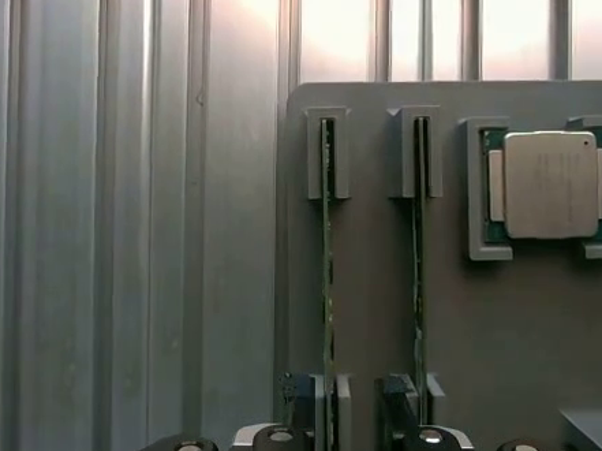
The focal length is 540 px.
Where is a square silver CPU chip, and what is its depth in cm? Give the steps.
Pixel: (552, 166)
Edges: (550, 131), (552, 238)
Span in the image = sqrt((552 - 550)^2 + (238 - 131)^2) = 107 px
Actual span: about 4.3 cm
Depth = focal length * actual span / span in the image = 540 * 4.3 / 107 = 21.7 cm
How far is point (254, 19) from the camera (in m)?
0.24
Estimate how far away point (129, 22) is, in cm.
23.7
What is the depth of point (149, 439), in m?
0.23
